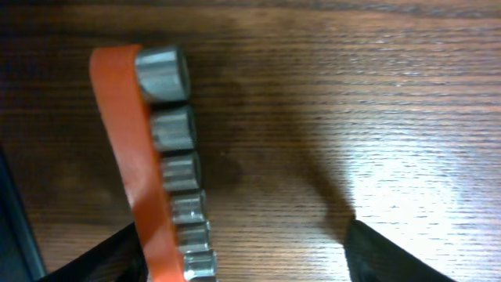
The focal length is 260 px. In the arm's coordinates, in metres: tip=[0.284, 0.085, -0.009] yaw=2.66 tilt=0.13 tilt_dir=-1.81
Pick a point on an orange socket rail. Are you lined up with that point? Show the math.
Orange socket rail: at (124, 109)
Going straight down, the gripper lands at: (248, 226)
Offset right in the picture ≈ -0.033 m
Offset up in the picture ≈ 0.050 m
Picture right, in the arm's axes = (cos(yaw), sin(yaw)) = (cos(2.66), sin(2.66)) = (-0.886, 0.463)
Picture up, in the arm's axes = (-sin(yaw), cos(yaw)) = (-0.463, -0.886)
Move = offset right × picture right + offset up × picture up = -0.033 × (-0.886, 0.463) + 0.050 × (-0.463, -0.886) = (0.006, -0.060) m
New position = tip + move = (0.284, 0.085) + (0.006, -0.060) = (0.290, 0.025) m
Length of the move = √(0.006² + (-0.060)²) = 0.060 m
Lined up (within 0.02 m)? 0.060 ≥ 0.02, so no
